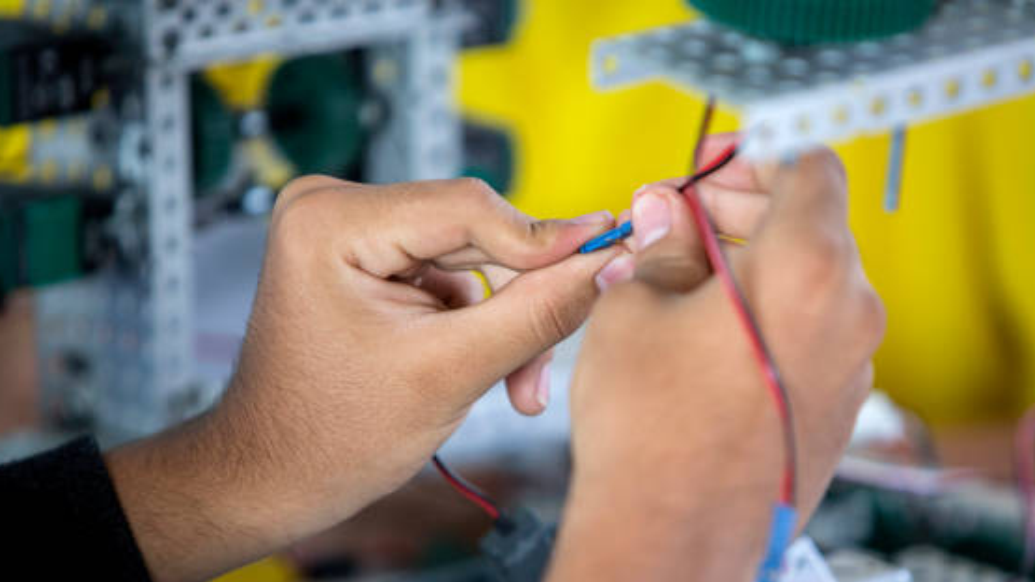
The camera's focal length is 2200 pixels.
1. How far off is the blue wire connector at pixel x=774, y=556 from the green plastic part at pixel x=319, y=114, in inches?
It comes to 24.5 in.
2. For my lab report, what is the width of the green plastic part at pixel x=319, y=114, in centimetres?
6.4 cm or so.
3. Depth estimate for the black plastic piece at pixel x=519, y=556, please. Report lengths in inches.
Estimated at 31.4 in.
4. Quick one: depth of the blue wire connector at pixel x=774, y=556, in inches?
23.8 in, roughly.
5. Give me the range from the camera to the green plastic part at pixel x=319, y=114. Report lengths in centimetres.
116.7 cm, roughly.
